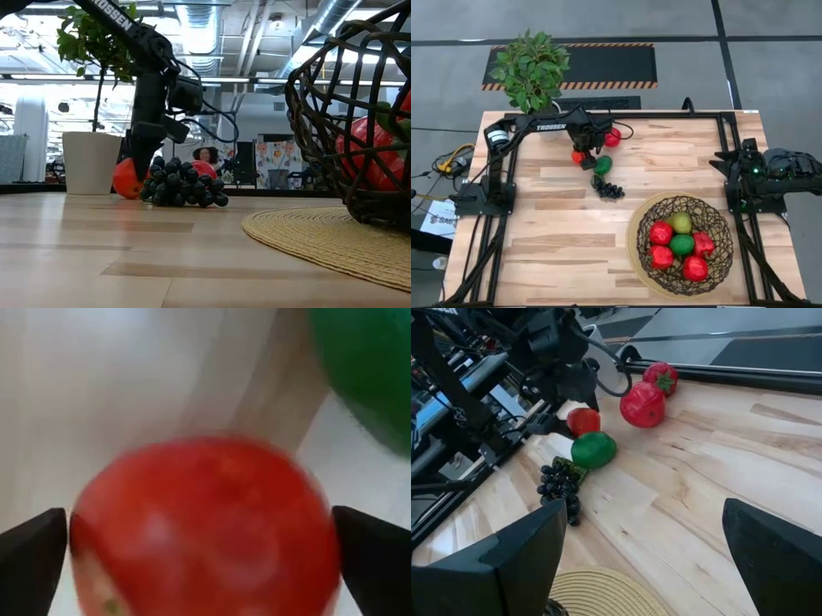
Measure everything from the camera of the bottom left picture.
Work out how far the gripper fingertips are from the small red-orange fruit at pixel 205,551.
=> 2.8 centimeters
